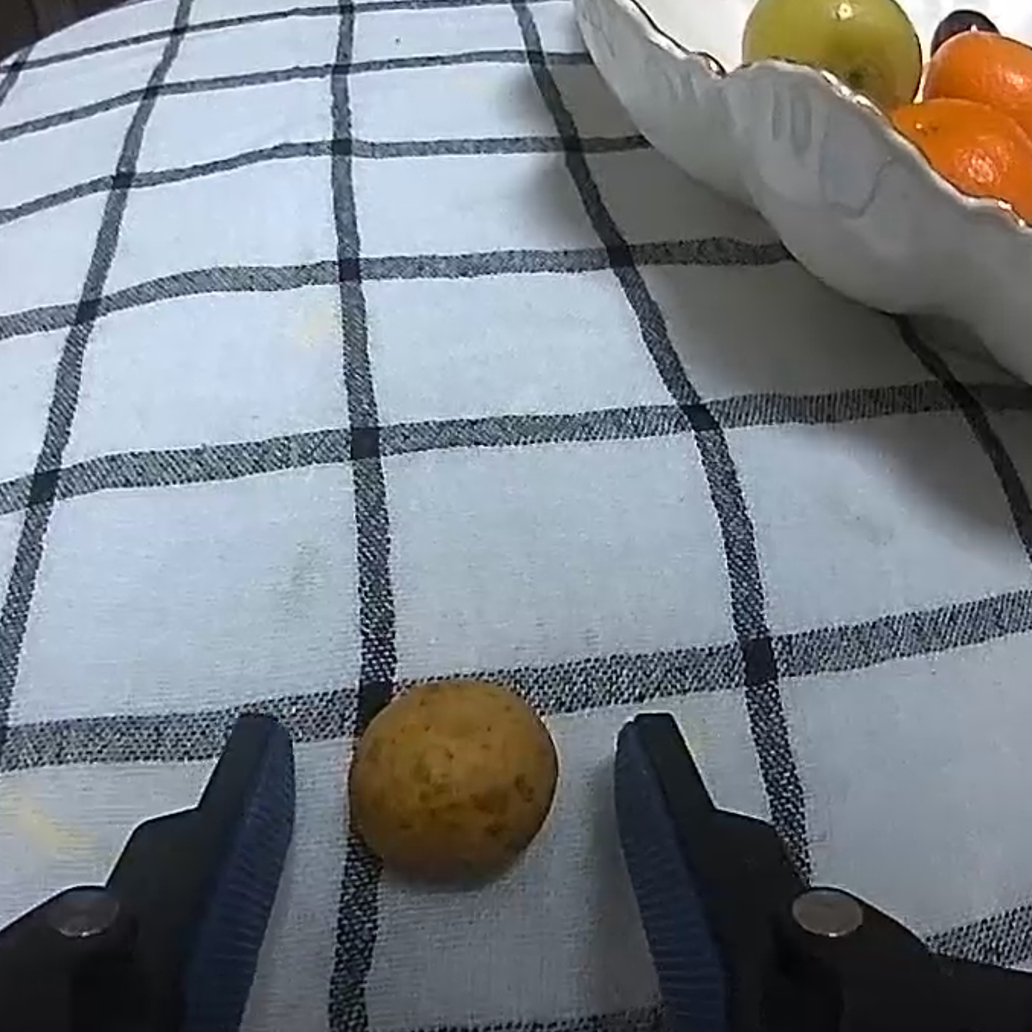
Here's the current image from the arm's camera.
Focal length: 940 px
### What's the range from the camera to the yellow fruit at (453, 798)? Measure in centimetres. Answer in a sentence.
The camera sees the yellow fruit at (453, 798) at a depth of 10.8 centimeters.

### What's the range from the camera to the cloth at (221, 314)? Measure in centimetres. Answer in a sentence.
The camera sees the cloth at (221, 314) at a depth of 19.4 centimeters.

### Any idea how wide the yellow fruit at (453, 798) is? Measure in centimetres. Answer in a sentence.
The true width of the yellow fruit at (453, 798) is 2.6 centimeters.

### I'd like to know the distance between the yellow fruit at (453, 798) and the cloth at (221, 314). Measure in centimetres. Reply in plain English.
Straight-line distance, the yellow fruit at (453, 798) to the cloth at (221, 314): 12.4 centimeters.

